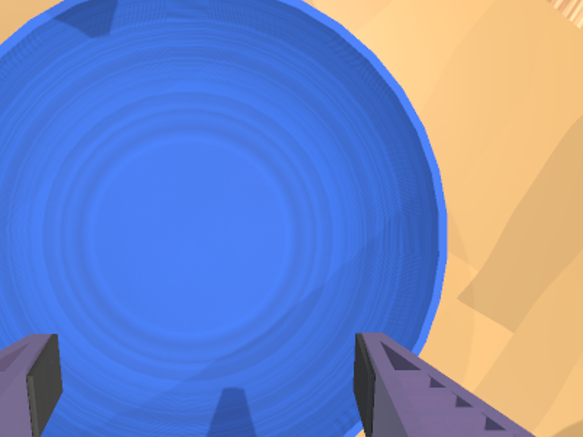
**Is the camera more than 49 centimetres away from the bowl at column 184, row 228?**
no

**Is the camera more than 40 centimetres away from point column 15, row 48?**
no

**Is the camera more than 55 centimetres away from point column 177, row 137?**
no

